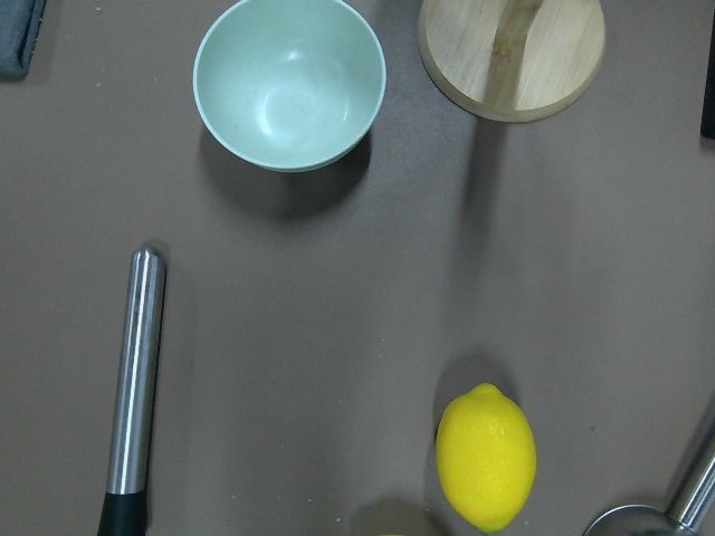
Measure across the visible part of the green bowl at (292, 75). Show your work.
Physical size ≈ 13.2 cm
Edges: (193, 85), (384, 85)
Size in the image = 384 − 193 = 191 px
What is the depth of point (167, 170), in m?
0.407
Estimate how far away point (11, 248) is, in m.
0.399
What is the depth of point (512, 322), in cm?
38.8
